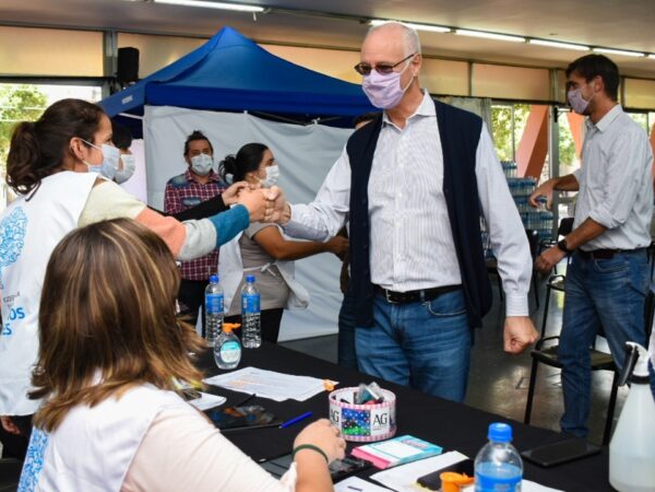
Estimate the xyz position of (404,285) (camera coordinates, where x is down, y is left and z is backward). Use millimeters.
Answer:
(118, -228, -2339)

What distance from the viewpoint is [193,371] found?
124 centimetres

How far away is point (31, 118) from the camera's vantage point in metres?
9.01

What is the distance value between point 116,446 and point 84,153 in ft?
3.97

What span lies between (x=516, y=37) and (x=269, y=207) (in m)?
8.98

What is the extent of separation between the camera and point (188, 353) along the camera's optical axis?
1320 millimetres

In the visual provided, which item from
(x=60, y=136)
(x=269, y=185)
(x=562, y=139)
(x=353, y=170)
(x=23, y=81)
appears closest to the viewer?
(x=60, y=136)

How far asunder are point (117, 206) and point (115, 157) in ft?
1.65

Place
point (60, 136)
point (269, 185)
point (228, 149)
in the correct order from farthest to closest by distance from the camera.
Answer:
point (228, 149) > point (269, 185) > point (60, 136)

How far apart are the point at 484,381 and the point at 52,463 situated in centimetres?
414

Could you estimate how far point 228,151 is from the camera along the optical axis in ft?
19.3

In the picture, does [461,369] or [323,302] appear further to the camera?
[323,302]

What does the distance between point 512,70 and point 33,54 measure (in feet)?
24.9

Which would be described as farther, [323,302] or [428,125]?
[323,302]

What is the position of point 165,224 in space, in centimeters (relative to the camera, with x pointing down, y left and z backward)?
(-6, 43, -211)

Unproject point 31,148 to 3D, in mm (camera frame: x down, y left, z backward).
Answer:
(-250, 757, -2044)

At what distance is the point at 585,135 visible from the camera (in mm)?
3516

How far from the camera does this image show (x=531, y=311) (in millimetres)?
7615

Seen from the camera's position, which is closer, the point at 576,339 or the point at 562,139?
the point at 576,339

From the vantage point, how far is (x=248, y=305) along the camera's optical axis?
2.97 m

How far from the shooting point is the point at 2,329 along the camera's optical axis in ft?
6.35

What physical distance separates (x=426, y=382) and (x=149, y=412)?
1.42 m

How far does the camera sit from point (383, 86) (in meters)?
2.35
